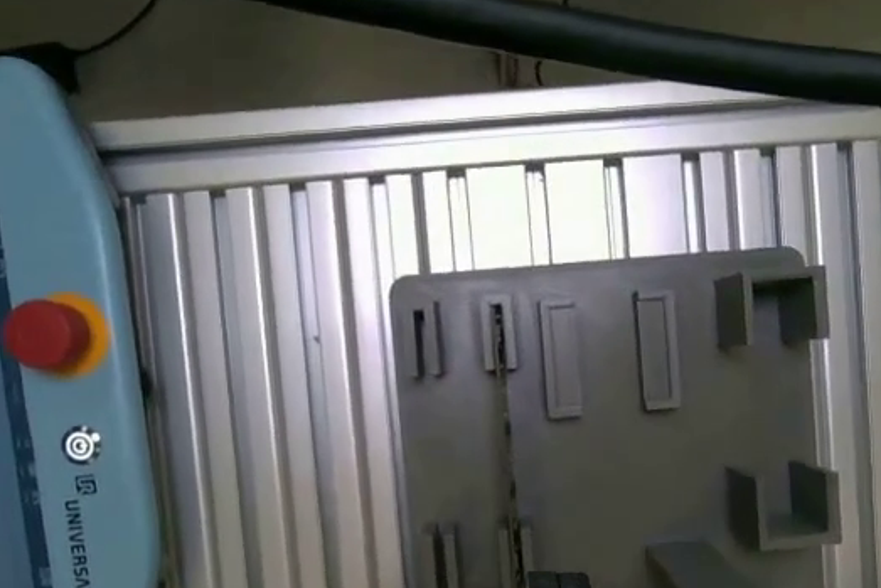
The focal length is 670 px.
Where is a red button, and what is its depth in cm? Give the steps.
Pixel: (46, 332)
Edges: (38, 367), (54, 302)
Span in the image = √((54 − 38)² + (367 − 302)²) = 67 px
Real span ≈ 2.8 cm
Depth = focal length × real span ÷ span in the image = 670 × 2.8 ÷ 67 = 28.0 cm
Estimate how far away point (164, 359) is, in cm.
33.2
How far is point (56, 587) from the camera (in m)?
0.297
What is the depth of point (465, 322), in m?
0.327
